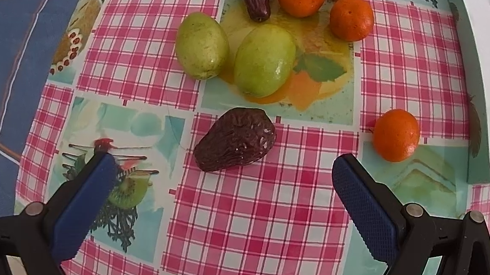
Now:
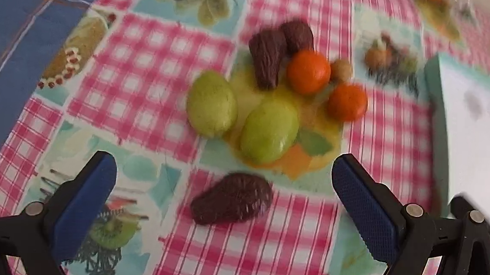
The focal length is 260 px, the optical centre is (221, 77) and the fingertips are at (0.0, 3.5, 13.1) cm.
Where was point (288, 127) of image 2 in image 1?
[280, 51]
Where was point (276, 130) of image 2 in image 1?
[266, 56]
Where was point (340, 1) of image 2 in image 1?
out of view
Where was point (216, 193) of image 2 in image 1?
[213, 134]
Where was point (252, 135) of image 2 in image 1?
[241, 67]
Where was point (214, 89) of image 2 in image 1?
[196, 29]
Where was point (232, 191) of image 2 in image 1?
[228, 130]
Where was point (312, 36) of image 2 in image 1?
out of view
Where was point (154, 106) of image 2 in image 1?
[151, 62]
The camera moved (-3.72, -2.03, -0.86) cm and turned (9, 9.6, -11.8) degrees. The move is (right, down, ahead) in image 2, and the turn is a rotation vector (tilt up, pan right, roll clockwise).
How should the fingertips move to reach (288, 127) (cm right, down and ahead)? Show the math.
Match in image 1: (280, 51)
Lens distortion: small
Corrected for the turn = (280, 51) rotated by (-9, -9.6, 11.8) degrees = (235, 100)
Disparity in x = 235 − 288 = -53 px
Pixels from centre = 235 − 221 = 14 px
Depth = (focal length × move right − pixels from centre × move ahead) / disparity = (260 × (-3.72) − 14 × (-0.86)) / (-53) = (-967.2 − (-12.04)) / (-53) = -955.16 / (-53) = 18.0 cm
Right of the camera ≈ 4.8 cm
Down from the camera ≈ 3.6 cm
From the fingertips = (right, down, depth) − fingertips = (4.8, 3.6, 18.0) − (0.0, 3.5, 13.1) = (4.8, 0.1, 4.9) cm
Between the fingers? no
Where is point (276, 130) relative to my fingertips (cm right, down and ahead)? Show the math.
Match in image 1: (266, 56)
Lens distortion: small
Corrected for the turn = (266, 56) rotated by (-9, -9.6, 11.8) degrees = (221, 102)
Disparity in x = 221 − 276 = -55 px
Pixels from centre = 221 − 221 = 0 px
Depth = (focal length × move right − pixels from centre × move ahead) / disparity = (260 × (-3.72) − 0 × (-0.86)) / (-55) = (-967.2 − 0) / (-55) = -967.2 / (-55) = 17.6 cm
Right of the camera = (x − centre x) × depth / focal length = (276 − 221) × 17.6 / 260 = 3.7 cm
Down from the camera = (y − centre y) × depth / focal length = (130 − 77) × 17.6 / 260 = 3.6 cm
From the fingertips = (right, down, depth) − fingertips = (3.7, 3.6, 17.6) − (0.0, 3.5, 13.1) = (3.7, 0.1, 4.5) cm
Between the fingers? no
